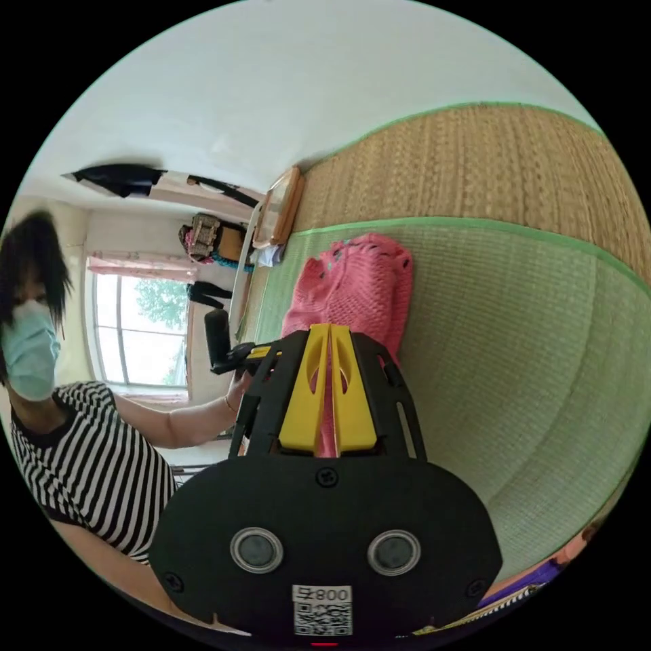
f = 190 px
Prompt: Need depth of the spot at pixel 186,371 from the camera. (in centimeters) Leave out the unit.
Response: 295.4

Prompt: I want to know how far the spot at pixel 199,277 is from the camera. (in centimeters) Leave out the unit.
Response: 244.3

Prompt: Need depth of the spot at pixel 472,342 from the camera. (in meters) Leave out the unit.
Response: 0.200

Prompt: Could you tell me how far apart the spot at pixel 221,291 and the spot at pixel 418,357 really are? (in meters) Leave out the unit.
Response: 3.100

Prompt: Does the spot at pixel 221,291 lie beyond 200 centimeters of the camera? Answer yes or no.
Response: Yes

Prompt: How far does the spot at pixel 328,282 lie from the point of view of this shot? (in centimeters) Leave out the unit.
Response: 38.0

